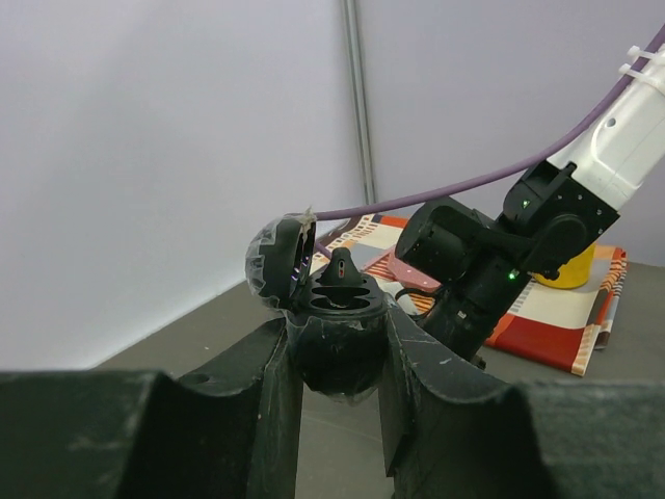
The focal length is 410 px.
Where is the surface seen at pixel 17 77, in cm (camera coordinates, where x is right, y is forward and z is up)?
(-40.9, 51.2, 22.0)

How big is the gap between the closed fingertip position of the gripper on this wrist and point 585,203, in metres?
0.26

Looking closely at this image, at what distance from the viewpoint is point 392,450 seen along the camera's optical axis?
0.301ft

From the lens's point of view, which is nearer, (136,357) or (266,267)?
(266,267)

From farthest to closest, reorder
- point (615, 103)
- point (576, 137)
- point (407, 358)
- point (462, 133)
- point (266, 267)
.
point (462, 133) > point (576, 137) > point (615, 103) > point (266, 267) > point (407, 358)

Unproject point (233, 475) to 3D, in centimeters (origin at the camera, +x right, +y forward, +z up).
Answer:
(-1.5, 5.7, -3.2)

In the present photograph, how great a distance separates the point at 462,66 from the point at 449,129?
5.07 inches

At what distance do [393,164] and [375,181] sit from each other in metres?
0.08

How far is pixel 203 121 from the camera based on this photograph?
0.71 metres

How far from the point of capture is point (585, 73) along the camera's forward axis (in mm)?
674

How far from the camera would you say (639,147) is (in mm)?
300

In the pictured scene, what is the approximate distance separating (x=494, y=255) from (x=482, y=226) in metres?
0.03

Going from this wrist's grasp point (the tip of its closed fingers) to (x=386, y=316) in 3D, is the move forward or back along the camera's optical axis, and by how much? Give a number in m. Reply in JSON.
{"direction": "back", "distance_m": 0.033}

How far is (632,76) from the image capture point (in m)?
0.30

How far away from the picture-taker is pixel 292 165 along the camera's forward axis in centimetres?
88.6

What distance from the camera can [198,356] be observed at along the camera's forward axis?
61.3cm

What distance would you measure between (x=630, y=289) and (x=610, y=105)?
41.7 cm

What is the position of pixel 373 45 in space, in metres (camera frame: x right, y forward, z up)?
(0.080, 0.912, 0.463)

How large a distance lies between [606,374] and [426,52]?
679mm

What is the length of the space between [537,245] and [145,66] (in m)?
0.61

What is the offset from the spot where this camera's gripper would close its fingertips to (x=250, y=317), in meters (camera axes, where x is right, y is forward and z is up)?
(-0.148, 0.539, -0.095)

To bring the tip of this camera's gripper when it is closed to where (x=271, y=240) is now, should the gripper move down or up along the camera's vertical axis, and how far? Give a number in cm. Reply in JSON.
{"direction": "up", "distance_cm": 2.2}

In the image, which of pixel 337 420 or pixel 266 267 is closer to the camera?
pixel 266 267

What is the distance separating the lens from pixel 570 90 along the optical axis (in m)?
0.70

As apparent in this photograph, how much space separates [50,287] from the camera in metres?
0.59

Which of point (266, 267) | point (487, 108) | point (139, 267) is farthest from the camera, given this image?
point (487, 108)

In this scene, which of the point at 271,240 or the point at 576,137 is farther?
the point at 576,137
